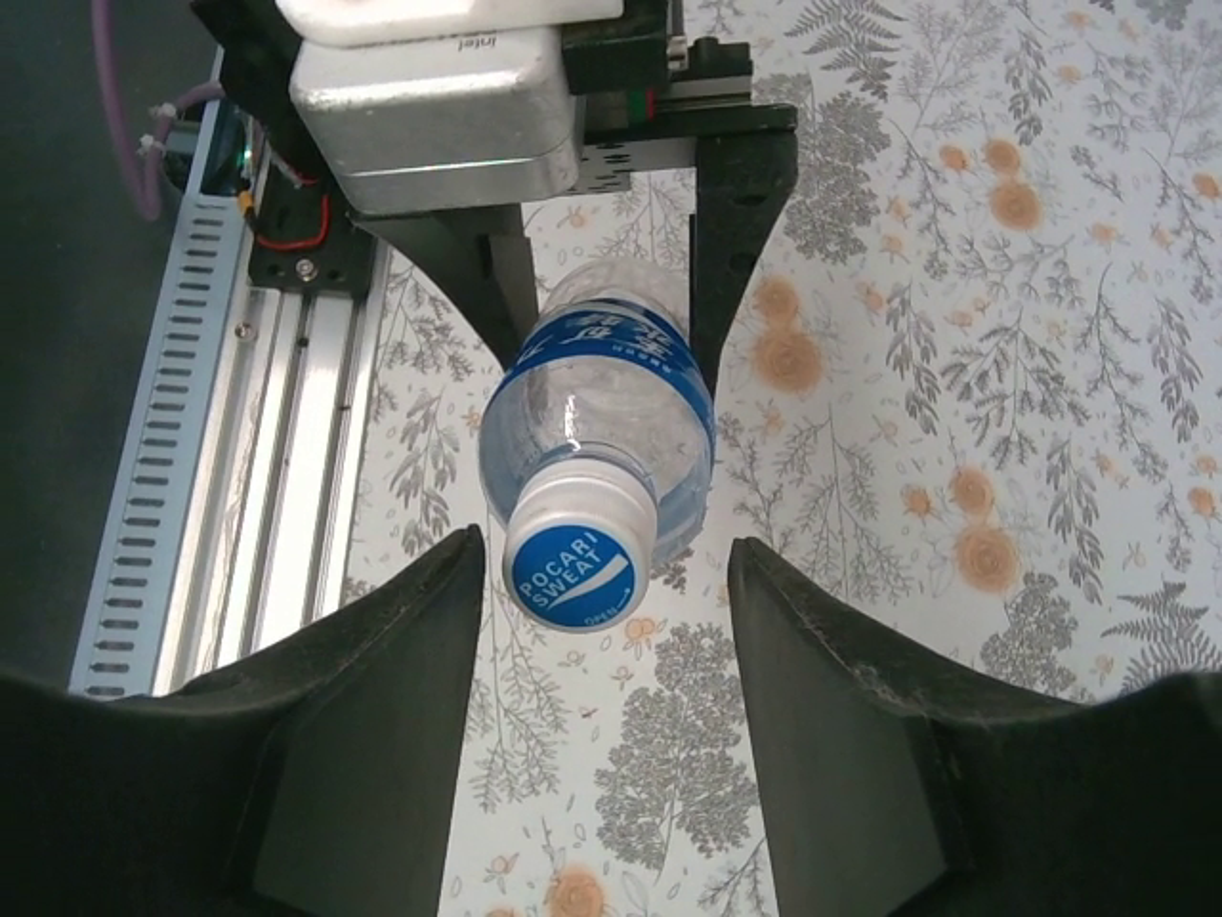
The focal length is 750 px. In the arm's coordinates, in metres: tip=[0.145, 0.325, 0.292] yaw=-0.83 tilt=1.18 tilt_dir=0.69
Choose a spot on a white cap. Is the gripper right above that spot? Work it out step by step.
White cap: at (583, 524)
Going straight down, the gripper lands at: (605, 552)
Gap right in the image ≈ -0.006 m
Gap up in the image ≈ 0.004 m
Image right, in the arm's axes = (cos(yaw), sin(yaw)) = (cos(-0.83), sin(-0.83)) = (0.675, -0.738)
Image up, in the arm's axes = (-sin(yaw), cos(yaw)) = (0.738, 0.675)
Move = gap right × image right + gap up × image up = -0.006 × (0.675, -0.738) + 0.004 × (0.738, 0.675) = (-0.001, 0.007) m
Goal = tip + move = (0.145, 0.325) + (-0.001, 0.007) = (0.144, 0.332) m
Length of the move = √((-0.001)² + 0.007²) = 0.007 m
Lined up (within 0.02 m)? 0.007 < 0.02, so yes
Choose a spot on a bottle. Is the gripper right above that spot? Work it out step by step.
Bottle: at (596, 430)
Going straight down, the gripper lands at: (605, 552)
Gap right in the image ≈ -0.001 m
Gap up in the image ≈ 0.030 m
Image right, in the arm's axes = (cos(yaw), sin(yaw)) = (cos(-0.83), sin(-0.83)) = (0.675, -0.738)
Image up, in the arm's axes = (-sin(yaw), cos(yaw)) = (0.738, 0.675)
Move = gap right × image right + gap up × image up = -0.001 × (0.675, -0.738) + 0.030 × (0.738, 0.675) = (0.021, 0.021) m
Goal = tip + move = (0.145, 0.325) + (0.021, 0.021) = (0.166, 0.346) m
Length of the move = √(0.021² + 0.021²) = 0.030 m
Lined up (within 0.02 m)? 0.030 ≥ 0.02, so no
